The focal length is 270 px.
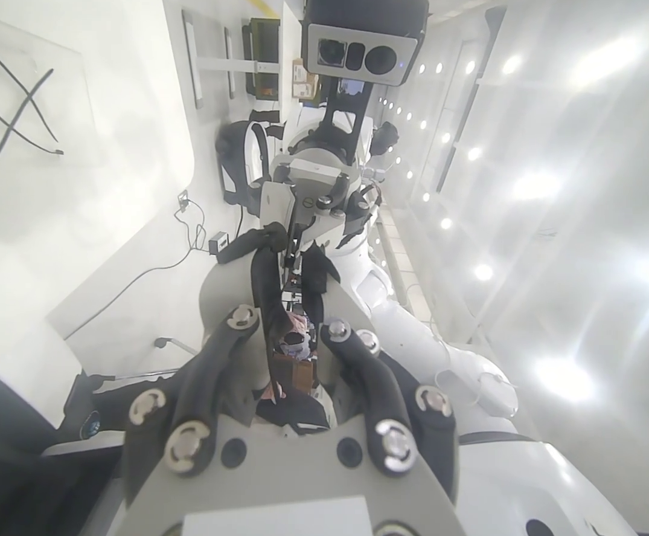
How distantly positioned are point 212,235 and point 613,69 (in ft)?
15.974

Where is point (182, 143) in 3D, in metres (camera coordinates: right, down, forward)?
(-0.254, -0.219, 0.444)

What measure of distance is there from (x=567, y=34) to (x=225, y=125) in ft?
15.461

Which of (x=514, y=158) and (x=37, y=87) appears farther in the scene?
(x=514, y=158)

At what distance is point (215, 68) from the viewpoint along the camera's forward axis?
5.606ft

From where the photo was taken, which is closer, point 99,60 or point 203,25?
point 99,60

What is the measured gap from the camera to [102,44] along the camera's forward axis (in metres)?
0.266

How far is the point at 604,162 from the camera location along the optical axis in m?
3.460

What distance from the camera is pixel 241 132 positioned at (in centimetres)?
202.0

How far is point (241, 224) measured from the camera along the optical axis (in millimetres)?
2787

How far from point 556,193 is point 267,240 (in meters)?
4.939

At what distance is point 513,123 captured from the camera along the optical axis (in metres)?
4.419

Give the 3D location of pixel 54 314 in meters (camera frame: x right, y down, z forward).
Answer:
(-0.976, 0.166, 0.879)

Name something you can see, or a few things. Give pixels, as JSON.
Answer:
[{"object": "thin black zip tie", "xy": [28, 100]}]

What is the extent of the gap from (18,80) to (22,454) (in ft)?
2.099

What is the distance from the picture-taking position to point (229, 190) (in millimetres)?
2238

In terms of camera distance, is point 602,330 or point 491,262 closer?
point 602,330

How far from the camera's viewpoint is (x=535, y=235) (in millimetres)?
4084
